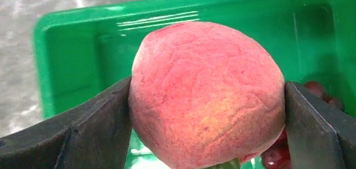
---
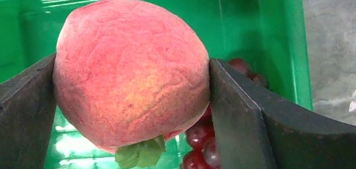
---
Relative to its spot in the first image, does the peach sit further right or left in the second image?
left
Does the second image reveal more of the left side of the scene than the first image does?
no
